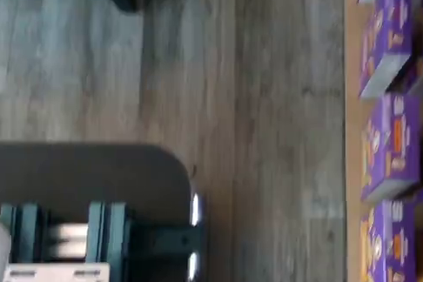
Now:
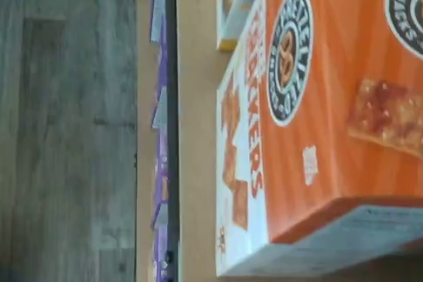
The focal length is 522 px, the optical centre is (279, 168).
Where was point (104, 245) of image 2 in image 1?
[313, 214]
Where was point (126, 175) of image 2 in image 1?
[333, 144]
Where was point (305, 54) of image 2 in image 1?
out of view
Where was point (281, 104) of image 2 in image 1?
out of view
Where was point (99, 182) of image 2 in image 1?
[308, 151]
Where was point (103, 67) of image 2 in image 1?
[309, 34]
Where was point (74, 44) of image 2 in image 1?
[282, 12]
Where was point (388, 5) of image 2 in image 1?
out of view
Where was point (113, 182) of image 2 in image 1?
[321, 151]
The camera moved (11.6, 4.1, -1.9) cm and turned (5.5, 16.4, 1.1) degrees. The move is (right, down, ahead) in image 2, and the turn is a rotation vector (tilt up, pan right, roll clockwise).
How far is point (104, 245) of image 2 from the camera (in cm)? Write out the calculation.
Same point in image 1: (313, 214)
Lens distortion: small
With the camera's turn undone = (313, 214) rotated by (-5.5, -16.4, -1.1) degrees = (162, 268)
Shift in x = 162 - 104 = 58 px
Pixels from centre = 162 - 279 = -117 px
Depth = (focal length * move right - pixels from centre * move ahead) / shift = (522 * 11.6 - (-117) * (-1.9)) / 58 = (6055.2 - 222.3) / 58 = 5832.9 / 58 = 100.6 cm
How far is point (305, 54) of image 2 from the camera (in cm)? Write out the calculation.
Same point in image 1: out of view, so can't triangulate
Depth by eye: about 19.5 cm
